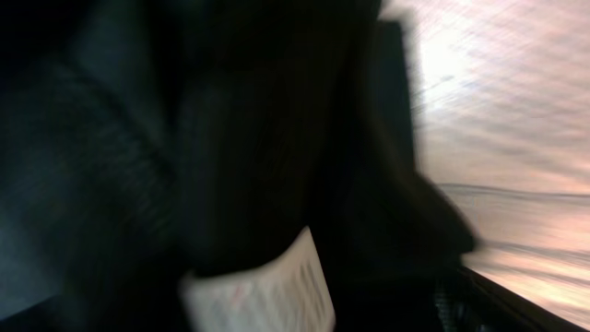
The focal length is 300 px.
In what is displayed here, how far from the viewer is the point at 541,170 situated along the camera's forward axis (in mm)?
92

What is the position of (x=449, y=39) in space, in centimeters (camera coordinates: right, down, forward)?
(4.5, -3.7, 8.7)

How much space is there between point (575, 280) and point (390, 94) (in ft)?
0.286

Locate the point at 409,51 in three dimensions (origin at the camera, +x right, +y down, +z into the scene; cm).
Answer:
(3.4, -3.5, 8.9)

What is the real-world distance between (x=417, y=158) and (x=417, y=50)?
0.033 metres

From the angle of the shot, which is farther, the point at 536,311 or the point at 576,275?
the point at 576,275

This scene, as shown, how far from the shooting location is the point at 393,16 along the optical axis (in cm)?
8.8

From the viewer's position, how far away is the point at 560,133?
89mm

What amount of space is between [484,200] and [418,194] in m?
0.022

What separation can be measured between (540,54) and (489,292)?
68mm

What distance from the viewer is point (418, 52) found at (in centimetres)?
8.9

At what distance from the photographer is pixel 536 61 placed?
85mm

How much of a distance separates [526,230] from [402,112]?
0.185 ft

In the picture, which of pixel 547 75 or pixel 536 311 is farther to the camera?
pixel 547 75

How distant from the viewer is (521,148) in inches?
3.59

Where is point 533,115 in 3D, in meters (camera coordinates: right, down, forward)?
(0.071, -0.015, 0.089)

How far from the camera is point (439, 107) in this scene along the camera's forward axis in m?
0.091

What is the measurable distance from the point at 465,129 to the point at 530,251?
0.047m

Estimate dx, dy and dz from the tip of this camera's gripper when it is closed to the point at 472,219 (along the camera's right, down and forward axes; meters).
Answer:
(0.059, -0.016, 0.002)

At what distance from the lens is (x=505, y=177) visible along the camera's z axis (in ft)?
0.307

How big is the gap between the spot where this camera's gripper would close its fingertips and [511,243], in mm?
72

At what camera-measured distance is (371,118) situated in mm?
94
